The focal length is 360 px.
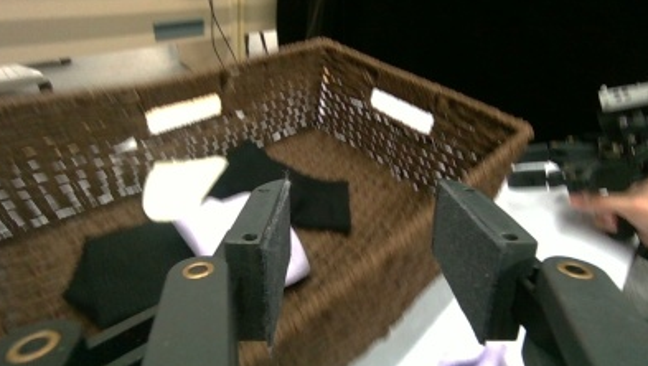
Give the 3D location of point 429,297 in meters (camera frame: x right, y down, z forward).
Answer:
(0.091, 0.099, 0.306)

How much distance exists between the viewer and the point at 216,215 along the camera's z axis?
0.283 m

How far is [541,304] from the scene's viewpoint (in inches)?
2.50

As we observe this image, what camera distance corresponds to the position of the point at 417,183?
41.7 centimetres

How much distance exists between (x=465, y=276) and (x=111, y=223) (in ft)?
1.059

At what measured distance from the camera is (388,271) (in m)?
0.197

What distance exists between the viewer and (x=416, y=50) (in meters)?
1.422

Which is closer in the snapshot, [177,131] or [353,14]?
[177,131]

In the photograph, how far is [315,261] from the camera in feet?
1.034

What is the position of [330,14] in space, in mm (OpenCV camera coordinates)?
(28, -721, 1534)

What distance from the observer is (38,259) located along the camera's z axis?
0.916 ft

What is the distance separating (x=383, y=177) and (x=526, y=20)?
101.0cm

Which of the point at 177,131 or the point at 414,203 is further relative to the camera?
the point at 414,203

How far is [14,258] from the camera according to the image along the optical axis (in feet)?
0.909

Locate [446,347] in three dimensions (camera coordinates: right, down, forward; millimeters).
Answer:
(94, 126, 272)

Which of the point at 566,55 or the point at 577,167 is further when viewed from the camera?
the point at 566,55

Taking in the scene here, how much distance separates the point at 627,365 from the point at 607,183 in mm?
396

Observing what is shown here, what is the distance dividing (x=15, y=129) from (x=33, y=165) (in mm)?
32

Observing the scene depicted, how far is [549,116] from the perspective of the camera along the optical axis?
114.8 centimetres

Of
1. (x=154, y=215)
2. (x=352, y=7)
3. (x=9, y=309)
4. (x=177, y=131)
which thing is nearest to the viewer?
(x=9, y=309)

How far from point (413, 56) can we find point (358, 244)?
128.3 centimetres

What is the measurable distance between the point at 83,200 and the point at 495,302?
0.348 meters

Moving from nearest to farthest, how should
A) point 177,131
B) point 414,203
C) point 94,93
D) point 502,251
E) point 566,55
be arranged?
1. point 502,251
2. point 94,93
3. point 177,131
4. point 414,203
5. point 566,55
